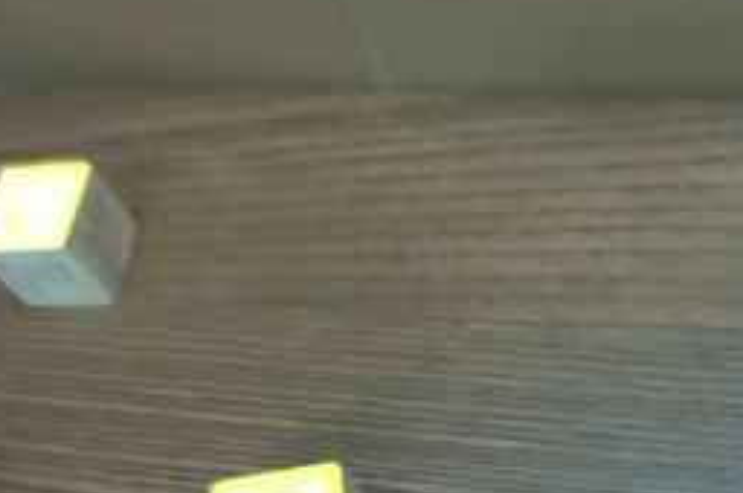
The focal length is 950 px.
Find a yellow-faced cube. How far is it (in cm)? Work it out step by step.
Position in the image: (56, 227)
Edges: (52, 160), (52, 305)
Size in pixels = 305 - 160 = 145 px
True size ~ 4.2 cm
Distance from the camera = focal length * true size / size in pixels = 950 * 4.2 / 145 = 27.5 cm
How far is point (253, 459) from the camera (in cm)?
24.4
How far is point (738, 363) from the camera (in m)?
0.231
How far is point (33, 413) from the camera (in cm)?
26.6
